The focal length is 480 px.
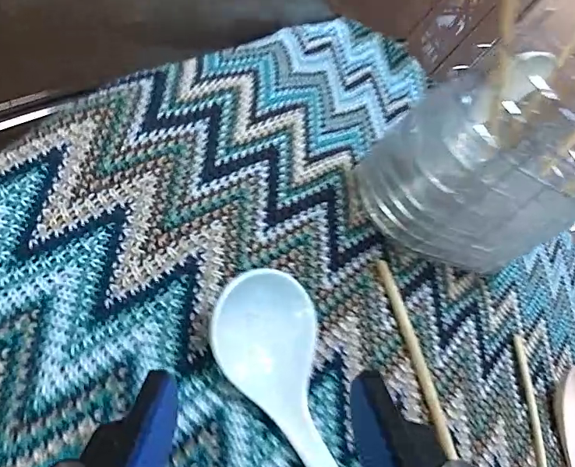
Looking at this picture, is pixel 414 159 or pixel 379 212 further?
pixel 379 212

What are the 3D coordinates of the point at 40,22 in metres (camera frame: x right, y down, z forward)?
(-0.125, -0.110, 0.204)

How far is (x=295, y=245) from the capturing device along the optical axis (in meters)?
0.241

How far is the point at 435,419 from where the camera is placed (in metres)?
0.223

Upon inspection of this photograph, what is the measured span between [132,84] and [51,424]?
17.4 centimetres

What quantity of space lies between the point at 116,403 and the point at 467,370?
0.198 m

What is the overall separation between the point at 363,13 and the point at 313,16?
8.5cm

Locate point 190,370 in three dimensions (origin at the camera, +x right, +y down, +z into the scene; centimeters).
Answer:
(-3.7, 5.3, 17.6)

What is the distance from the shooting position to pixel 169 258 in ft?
0.650

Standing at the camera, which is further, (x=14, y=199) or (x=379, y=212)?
(x=379, y=212)

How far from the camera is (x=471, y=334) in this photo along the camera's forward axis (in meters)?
0.279

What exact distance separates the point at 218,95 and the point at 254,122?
0.027 m

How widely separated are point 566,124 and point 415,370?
5.76 inches

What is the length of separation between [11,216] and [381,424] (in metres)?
0.154

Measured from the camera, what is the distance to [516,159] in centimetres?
21.7

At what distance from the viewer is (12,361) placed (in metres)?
0.141

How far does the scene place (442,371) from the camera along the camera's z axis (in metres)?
0.249

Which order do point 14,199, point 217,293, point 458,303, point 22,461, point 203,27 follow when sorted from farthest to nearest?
point 203,27, point 458,303, point 217,293, point 14,199, point 22,461

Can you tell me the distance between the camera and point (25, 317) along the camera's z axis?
5.96 inches

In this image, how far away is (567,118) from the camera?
197 millimetres

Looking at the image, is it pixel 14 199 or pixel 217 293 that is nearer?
pixel 14 199

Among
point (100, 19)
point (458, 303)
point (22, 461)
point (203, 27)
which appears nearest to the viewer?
point (22, 461)

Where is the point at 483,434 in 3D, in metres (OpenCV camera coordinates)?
(0.113, 0.113, 0.240)
